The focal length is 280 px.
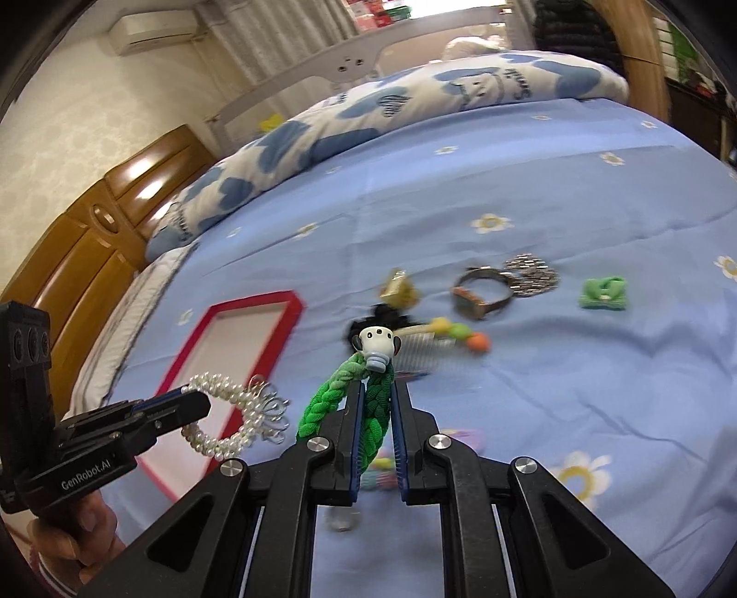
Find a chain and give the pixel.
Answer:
[530,273]

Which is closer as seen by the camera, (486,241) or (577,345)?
(577,345)

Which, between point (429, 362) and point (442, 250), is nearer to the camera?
point (429, 362)

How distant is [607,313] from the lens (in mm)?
177

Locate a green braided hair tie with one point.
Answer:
(377,406)

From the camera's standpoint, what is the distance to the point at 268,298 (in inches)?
14.52

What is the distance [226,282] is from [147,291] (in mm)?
431

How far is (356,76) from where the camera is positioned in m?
1.082

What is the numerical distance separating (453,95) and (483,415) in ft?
2.727

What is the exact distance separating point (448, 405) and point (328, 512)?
0.397ft

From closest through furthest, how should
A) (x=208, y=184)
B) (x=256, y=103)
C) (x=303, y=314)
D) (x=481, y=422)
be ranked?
(x=481, y=422)
(x=303, y=314)
(x=208, y=184)
(x=256, y=103)

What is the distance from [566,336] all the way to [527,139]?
48.1 centimetres

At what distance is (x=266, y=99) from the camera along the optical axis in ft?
3.892

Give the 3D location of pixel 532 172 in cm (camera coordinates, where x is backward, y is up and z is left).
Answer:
(-35.4, 22.6, -24.7)

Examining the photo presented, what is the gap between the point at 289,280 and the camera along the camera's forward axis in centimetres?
41.1

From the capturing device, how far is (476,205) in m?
0.349

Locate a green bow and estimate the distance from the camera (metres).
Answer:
(604, 292), 0.176 metres

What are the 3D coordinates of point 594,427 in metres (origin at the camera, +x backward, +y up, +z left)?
(-0.133, -0.073, -0.144)

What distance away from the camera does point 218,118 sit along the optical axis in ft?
4.107

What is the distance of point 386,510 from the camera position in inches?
6.26
